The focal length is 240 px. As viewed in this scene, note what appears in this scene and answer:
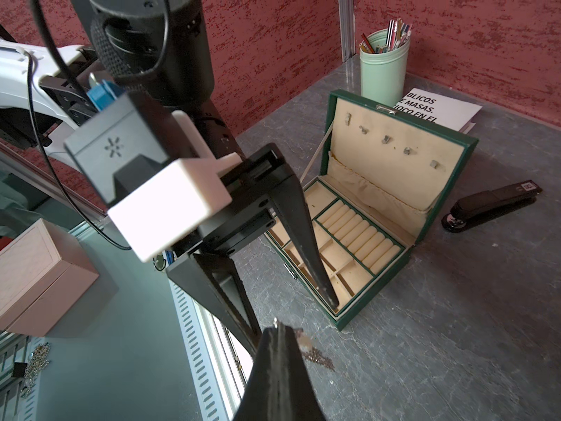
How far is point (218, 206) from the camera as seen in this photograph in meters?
0.08

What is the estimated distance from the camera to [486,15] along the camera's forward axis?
49.7 cm

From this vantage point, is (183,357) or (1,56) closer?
(1,56)

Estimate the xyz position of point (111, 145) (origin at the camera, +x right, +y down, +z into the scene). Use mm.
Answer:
(-51, -18, 70)

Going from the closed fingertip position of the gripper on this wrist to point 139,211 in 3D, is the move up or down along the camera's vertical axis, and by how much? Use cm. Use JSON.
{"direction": "up", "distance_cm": 4.8}

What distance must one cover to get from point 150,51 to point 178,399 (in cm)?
50.4

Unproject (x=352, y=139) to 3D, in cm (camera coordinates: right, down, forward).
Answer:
(13.1, -12.3, 43.7)

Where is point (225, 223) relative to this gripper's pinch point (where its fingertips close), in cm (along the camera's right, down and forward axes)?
(-3.2, -4.1, 5.0)

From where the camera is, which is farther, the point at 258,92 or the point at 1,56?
the point at 258,92

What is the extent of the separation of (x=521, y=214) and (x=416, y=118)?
275 millimetres

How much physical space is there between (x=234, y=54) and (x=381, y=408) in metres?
0.82

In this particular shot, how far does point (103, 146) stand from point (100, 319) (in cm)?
66.6

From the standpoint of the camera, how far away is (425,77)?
0.69 m

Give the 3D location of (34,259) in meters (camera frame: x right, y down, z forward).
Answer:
(-0.604, 0.110, 0.562)

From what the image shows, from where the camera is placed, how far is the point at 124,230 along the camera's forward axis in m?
0.07

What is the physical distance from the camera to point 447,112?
1.726ft

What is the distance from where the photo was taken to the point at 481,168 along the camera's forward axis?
0.49m

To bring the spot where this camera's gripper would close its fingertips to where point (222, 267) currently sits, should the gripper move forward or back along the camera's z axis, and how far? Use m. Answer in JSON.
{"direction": "forward", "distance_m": 0.080}

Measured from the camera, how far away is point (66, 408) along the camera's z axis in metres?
0.47

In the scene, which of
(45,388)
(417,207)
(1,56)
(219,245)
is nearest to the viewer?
(219,245)

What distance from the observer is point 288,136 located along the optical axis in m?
0.71

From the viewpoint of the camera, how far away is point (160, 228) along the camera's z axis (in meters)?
0.07

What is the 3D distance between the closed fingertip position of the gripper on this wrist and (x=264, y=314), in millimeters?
388

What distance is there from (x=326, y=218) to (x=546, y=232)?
355 millimetres

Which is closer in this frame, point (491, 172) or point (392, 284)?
point (392, 284)

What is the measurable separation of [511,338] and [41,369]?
0.91 metres

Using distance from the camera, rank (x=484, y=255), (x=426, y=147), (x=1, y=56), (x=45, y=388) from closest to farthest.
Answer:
(x=1, y=56), (x=426, y=147), (x=484, y=255), (x=45, y=388)
